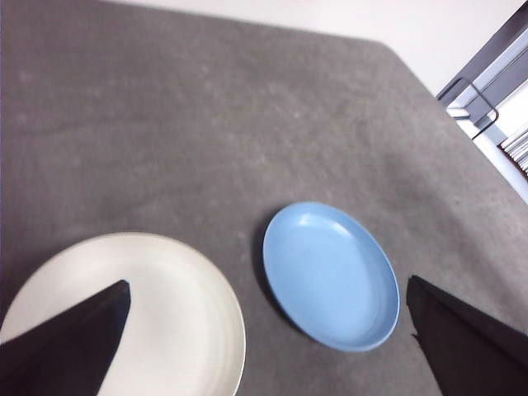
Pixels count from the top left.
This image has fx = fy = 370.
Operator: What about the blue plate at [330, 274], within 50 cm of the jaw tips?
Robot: yes
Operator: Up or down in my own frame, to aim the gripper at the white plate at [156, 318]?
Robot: down
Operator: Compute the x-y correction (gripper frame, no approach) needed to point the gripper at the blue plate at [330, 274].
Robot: 7.9 cm to the right / 19.6 cm down
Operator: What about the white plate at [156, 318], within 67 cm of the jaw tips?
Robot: yes
